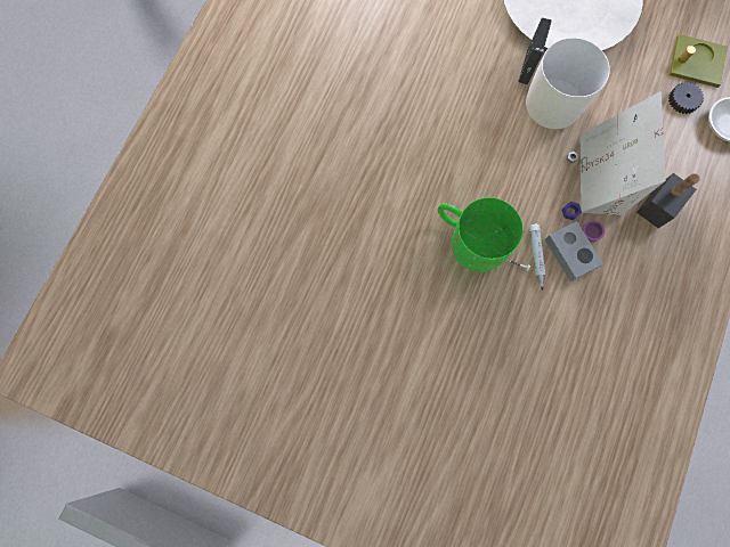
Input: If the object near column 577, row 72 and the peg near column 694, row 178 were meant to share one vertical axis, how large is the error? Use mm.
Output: 245
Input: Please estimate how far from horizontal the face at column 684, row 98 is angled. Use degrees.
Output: 2
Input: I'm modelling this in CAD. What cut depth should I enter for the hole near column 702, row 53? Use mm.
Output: 5
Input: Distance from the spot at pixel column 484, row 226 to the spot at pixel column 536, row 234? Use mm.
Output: 84
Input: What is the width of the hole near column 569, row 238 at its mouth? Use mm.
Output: 20
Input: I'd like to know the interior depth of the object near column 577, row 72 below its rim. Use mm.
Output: 106
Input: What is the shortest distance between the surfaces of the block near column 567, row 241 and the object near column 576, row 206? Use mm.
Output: 10
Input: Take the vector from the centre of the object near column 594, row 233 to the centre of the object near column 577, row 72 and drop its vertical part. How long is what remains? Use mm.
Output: 240
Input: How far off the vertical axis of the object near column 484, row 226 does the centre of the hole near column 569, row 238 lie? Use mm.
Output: 139
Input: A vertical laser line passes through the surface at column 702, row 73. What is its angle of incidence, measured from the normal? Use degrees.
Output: 1
